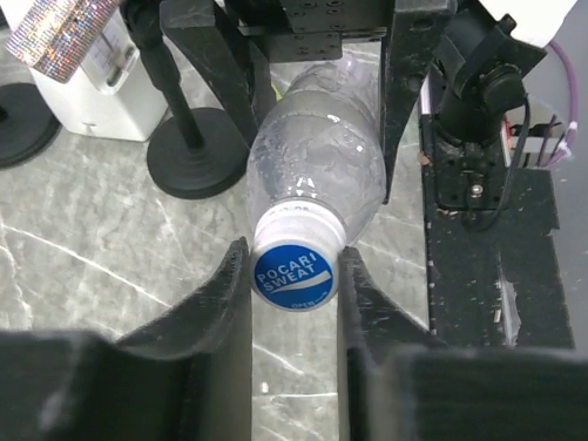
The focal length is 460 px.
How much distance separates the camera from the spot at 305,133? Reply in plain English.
Roughly 17.9 cm.
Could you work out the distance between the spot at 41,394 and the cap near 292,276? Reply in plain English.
Close to 8.3 cm.
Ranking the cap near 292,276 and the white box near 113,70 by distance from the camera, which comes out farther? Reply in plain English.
I think the white box.
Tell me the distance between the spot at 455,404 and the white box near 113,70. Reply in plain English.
Roughly 48.7 cm.
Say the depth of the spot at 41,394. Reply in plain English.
Close to 3.3 cm.
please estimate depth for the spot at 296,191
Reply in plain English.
Around 16.1 cm.
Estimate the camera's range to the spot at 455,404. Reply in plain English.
It's roughly 3.1 cm from the lens.
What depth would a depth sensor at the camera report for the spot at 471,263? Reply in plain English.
The depth is 40.6 cm.
